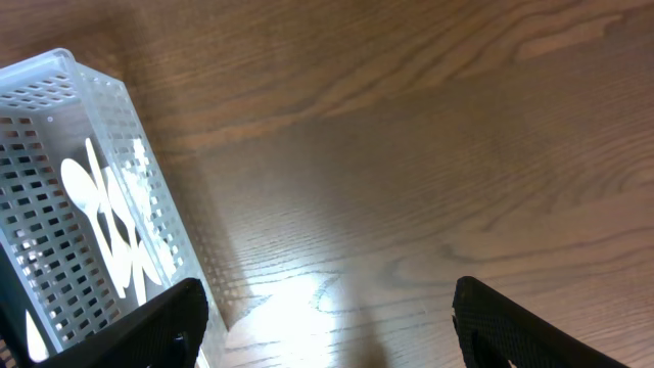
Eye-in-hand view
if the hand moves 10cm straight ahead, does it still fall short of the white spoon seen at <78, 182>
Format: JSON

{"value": true}

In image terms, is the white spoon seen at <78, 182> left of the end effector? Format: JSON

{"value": true}

